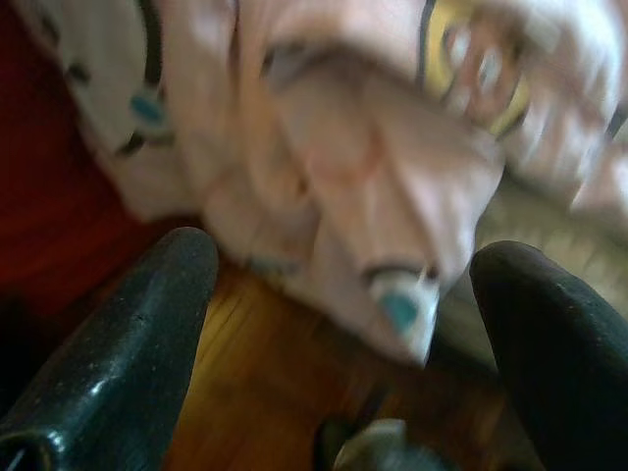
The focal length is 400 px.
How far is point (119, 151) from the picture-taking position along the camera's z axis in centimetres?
35.0

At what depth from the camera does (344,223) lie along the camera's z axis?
0.219 m

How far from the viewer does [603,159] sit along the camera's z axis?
0.701 ft

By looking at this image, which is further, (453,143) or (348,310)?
(348,310)

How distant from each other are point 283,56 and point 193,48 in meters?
0.085

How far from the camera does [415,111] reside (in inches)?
7.10

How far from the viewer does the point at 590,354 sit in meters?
0.061

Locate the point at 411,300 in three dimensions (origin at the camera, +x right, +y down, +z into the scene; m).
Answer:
(0.055, 0.037, 0.226)

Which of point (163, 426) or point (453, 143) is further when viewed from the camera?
point (453, 143)

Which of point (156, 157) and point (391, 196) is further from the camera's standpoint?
point (156, 157)

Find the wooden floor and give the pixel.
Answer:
(265, 392)

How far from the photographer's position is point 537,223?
245 millimetres

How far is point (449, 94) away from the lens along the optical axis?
170 mm

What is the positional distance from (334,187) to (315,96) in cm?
4.8

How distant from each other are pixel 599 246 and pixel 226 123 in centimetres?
24.5

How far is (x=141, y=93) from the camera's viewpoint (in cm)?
28.6

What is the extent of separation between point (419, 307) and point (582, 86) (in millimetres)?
139

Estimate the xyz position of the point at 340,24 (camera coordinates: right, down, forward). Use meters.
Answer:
(0.010, -0.085, 0.157)
